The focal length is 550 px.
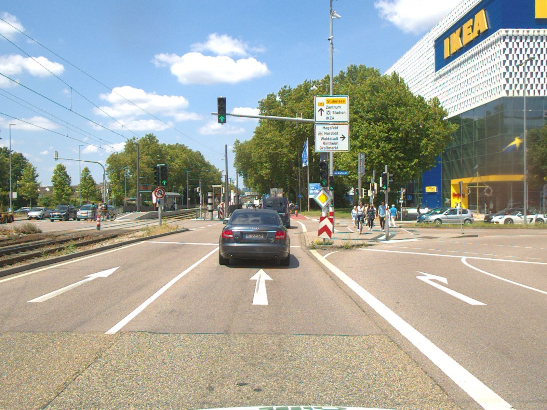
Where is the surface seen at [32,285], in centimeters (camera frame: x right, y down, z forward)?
(-448, 142, 1029)

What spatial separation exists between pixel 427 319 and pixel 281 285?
370 centimetres

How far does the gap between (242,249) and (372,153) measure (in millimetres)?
52773

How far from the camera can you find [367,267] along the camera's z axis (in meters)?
14.2

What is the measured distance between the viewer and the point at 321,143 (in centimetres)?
2488

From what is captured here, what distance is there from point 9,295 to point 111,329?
3.71 meters

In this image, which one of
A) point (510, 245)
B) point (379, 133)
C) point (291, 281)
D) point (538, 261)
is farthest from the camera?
point (379, 133)

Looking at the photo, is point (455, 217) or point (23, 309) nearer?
point (23, 309)

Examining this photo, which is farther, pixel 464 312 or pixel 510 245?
pixel 510 245

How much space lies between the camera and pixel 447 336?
6.48 meters

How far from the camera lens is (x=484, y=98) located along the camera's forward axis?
79.7 metres

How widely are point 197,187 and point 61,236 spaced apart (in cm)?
2666

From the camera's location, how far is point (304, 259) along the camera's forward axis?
52.5 ft

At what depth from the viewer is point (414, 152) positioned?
65.9 m

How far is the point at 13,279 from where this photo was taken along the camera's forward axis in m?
10.9

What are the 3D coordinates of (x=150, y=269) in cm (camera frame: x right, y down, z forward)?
(-290, 144, 1304)

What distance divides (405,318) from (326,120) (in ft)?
59.7

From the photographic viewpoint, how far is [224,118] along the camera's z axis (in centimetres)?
2514

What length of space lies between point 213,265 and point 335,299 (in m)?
5.46

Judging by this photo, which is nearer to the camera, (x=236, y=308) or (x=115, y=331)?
(x=115, y=331)

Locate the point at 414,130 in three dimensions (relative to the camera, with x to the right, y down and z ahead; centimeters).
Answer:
(1653, -832, 6453)

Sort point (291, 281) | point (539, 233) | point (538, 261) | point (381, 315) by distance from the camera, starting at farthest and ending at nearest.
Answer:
1. point (539, 233)
2. point (538, 261)
3. point (291, 281)
4. point (381, 315)

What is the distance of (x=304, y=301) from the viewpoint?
29.0 feet
